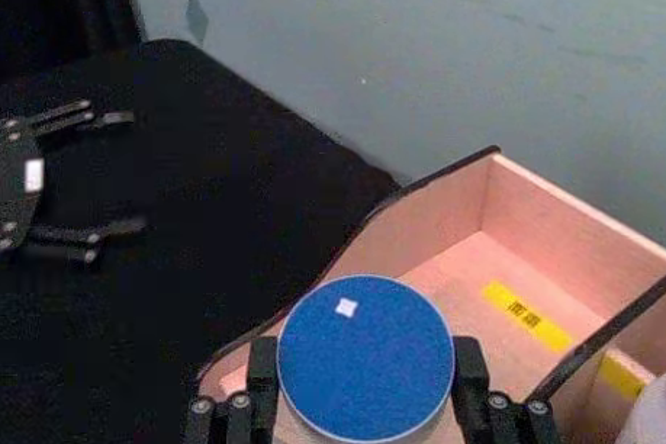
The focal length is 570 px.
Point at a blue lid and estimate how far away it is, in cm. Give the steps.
Position in the image: (366, 354)
Opposite edges: (277, 359), (453, 359)
Apparent size = 453 − 277 = 176 px
Actual size ≈ 4.6 cm
Distance = focal length × actual size / apparent size = 570 × 4.6 / 176 = 14.9 cm
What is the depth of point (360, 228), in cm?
27.4
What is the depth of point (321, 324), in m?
0.15
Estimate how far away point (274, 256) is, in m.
0.45
